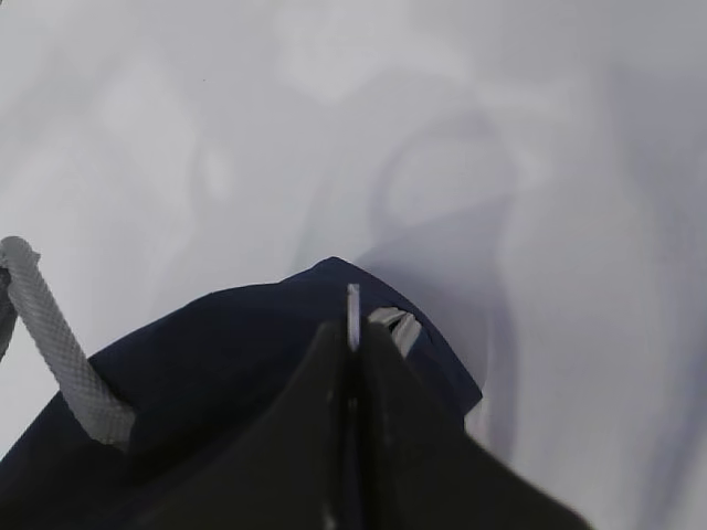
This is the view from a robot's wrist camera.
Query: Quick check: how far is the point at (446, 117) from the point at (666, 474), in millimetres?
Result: Somewhere around 255 mm.
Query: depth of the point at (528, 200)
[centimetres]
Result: 35.3 cm from the camera.
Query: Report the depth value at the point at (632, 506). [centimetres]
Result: Around 30.2 cm.
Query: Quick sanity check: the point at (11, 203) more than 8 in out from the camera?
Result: yes
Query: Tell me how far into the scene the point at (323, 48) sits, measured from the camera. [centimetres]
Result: About 42.8 cm from the camera.
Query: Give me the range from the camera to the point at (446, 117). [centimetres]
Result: Its depth is about 38.3 cm.
